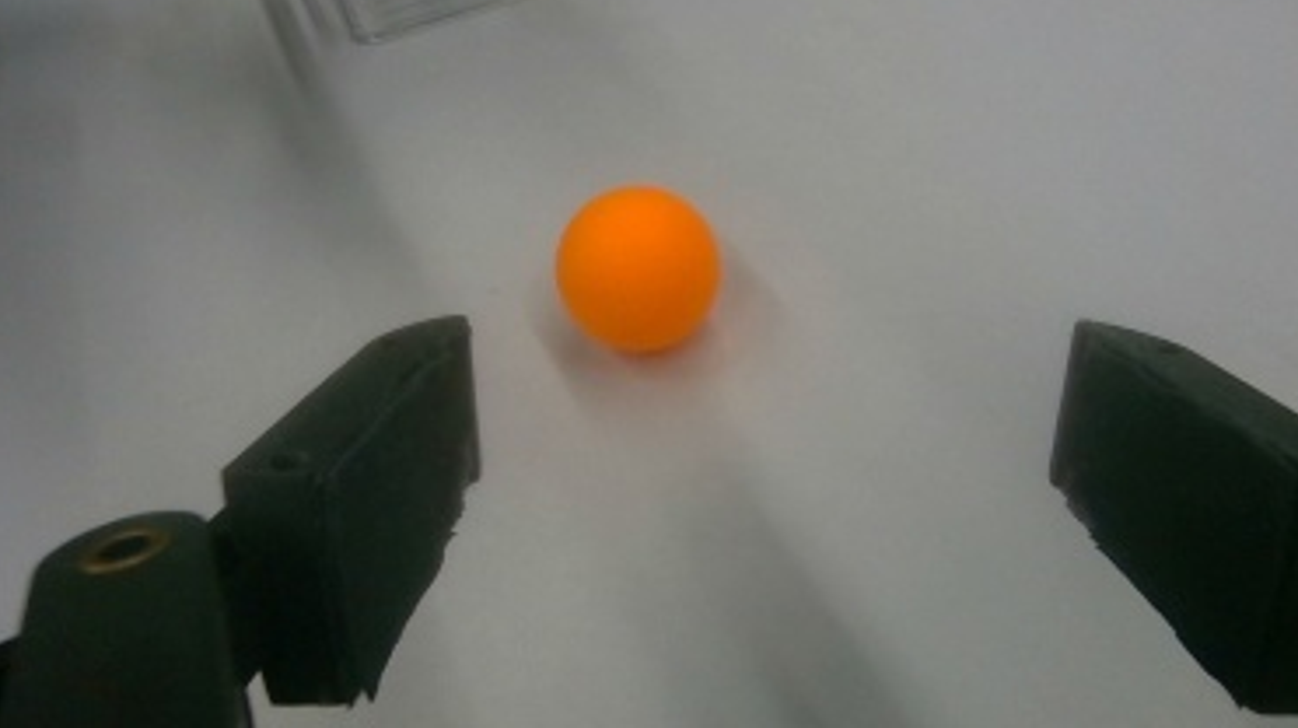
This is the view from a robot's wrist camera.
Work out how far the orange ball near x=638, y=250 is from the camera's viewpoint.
0.174 metres
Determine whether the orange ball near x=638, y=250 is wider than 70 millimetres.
No
